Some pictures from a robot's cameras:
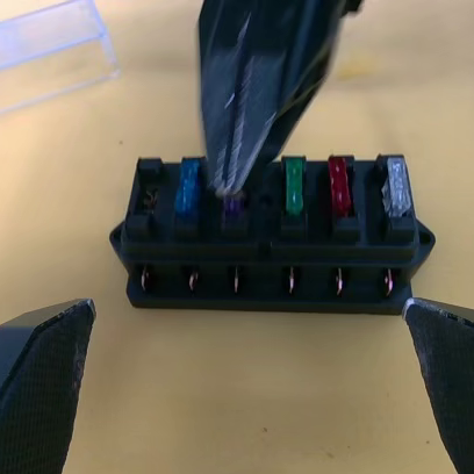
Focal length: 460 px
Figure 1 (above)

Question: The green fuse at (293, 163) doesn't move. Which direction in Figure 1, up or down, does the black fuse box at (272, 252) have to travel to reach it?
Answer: up

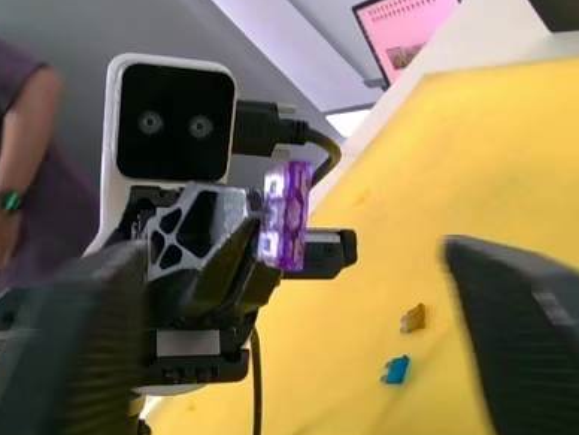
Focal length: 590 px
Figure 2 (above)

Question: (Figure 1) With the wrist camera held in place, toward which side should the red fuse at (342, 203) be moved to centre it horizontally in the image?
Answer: left

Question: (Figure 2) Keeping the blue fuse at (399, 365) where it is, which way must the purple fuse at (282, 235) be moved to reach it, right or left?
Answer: right

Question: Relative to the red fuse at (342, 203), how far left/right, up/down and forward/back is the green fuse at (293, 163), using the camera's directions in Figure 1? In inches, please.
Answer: 0.5 in to the left, then 0.5 in up, then 0.2 in forward

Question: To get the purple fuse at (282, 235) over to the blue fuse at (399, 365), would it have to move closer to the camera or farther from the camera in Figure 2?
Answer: farther

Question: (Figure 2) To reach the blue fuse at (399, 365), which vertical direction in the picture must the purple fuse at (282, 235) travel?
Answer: down

